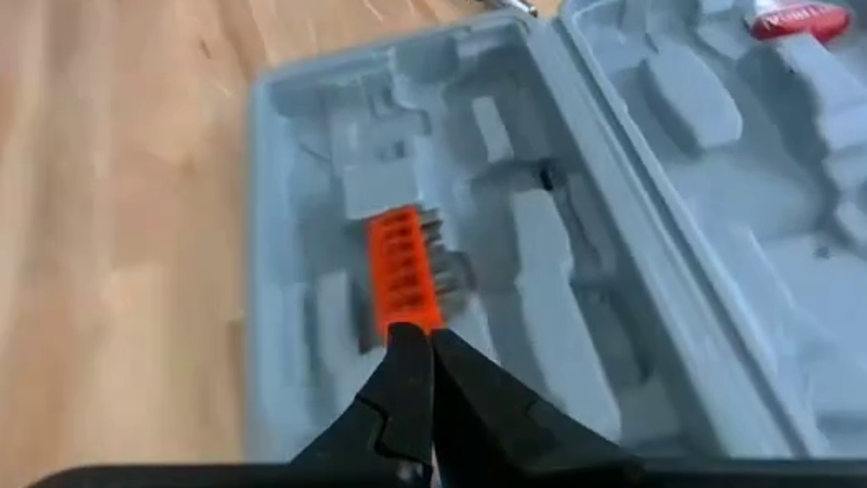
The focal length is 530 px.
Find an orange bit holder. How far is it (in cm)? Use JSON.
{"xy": [399, 255], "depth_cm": 17.3}
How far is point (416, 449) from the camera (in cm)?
6.1
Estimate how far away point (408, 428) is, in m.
0.065
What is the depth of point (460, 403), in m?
0.078
